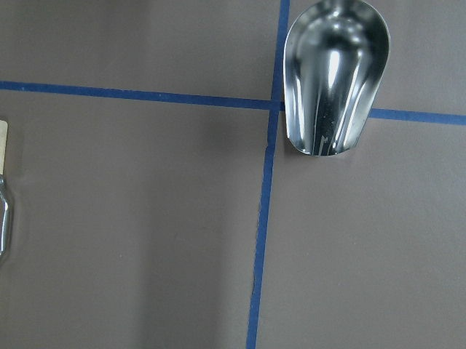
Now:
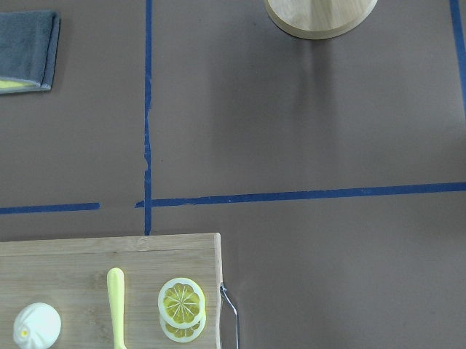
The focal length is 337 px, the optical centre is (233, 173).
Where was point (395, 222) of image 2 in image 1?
[186, 132]
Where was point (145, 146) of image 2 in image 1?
out of view
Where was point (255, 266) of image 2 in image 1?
[38, 161]
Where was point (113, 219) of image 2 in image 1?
out of view
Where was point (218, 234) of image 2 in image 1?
[4, 122]
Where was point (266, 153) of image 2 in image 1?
[69, 41]
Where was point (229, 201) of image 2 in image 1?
[23, 88]
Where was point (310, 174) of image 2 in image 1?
[111, 71]
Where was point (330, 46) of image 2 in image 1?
out of view
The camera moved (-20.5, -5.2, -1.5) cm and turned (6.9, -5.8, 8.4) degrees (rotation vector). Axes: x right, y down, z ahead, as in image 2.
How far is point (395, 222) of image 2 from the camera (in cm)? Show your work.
In image 1: (186, 132)
Lens distortion: small
Corrected for the turn = (186, 132) rotated by (-6.9, 5.8, -8.4) degrees = (218, 178)
Disparity in x = 218 - 395 = -177 px
Pixels from centre = 218 - 233 = -15 px
Depth = (focal length * move right - pixels from centre * move ahead) / disparity = (337 * (-20.5) - (-15) * (-1.5)) / (-177) = (-6908.5 - 22.5) / (-177) = -6931 / (-177) = 39.2 cm
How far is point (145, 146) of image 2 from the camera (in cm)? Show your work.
In image 1: out of view, so can't triangulate
Depth: about 46.6 cm
